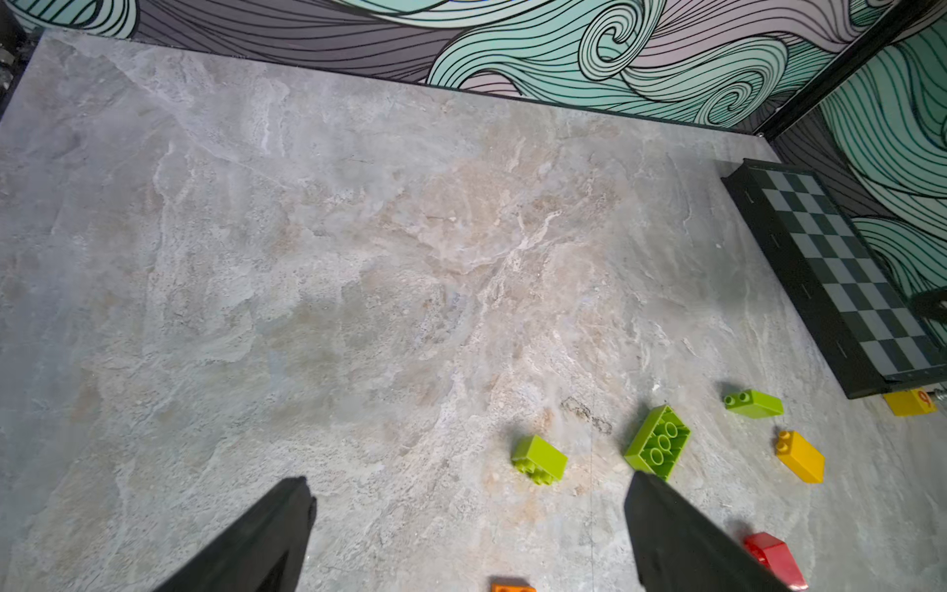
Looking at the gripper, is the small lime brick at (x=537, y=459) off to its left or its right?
right

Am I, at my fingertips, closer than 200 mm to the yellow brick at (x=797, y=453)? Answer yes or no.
no

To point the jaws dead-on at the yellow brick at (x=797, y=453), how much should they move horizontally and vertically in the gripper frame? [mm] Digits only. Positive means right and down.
[352, 206]

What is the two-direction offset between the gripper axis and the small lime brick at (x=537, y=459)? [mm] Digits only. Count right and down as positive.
[55, 133]

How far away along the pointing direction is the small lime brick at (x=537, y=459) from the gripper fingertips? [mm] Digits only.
118

